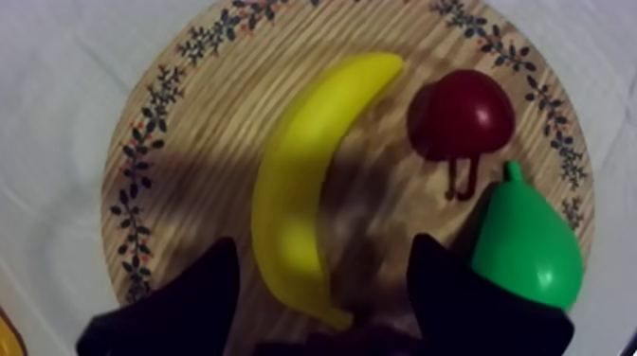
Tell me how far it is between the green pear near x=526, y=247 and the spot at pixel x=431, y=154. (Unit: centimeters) Around 8.0 cm.
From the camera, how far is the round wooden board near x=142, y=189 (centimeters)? Around 20.3 cm.
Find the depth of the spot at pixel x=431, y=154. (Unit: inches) Around 8.5 in.
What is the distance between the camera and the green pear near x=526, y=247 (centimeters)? Around 16.6 cm.
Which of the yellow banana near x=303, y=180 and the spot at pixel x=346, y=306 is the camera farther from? The spot at pixel x=346, y=306.
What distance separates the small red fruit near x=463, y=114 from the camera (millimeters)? Around 173 mm.
